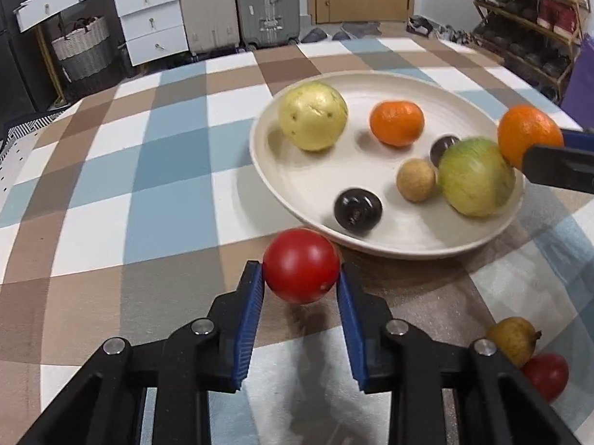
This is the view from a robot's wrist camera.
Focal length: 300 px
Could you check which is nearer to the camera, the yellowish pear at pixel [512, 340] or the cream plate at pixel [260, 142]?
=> yellowish pear
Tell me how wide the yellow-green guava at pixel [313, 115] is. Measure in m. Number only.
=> 0.056
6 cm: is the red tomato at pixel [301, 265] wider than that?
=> no
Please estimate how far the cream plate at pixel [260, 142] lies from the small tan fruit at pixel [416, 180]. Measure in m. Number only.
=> 0.124
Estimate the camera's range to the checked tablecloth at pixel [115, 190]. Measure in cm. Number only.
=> 23.7
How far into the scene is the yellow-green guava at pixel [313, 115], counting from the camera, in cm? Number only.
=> 21.5
